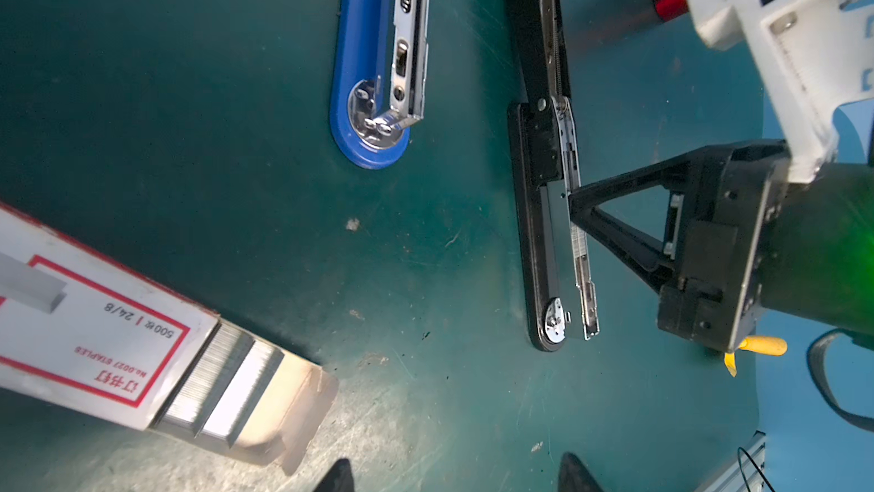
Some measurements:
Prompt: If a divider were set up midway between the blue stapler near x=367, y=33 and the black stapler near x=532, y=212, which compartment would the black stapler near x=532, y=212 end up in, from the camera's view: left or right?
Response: Right

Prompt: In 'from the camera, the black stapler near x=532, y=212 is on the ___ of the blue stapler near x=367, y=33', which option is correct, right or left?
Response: Right

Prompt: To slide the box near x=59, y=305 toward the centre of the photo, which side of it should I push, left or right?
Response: Left

